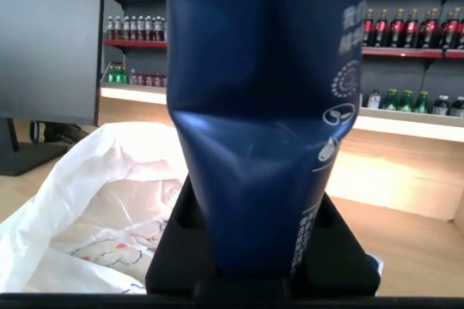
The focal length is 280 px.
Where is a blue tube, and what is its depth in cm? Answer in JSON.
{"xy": [264, 54], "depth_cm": 4.5}
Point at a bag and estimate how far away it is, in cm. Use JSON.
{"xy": [73, 245], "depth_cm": 36.4}
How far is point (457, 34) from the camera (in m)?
1.469
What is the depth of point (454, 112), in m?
1.563
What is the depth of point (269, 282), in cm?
6.5
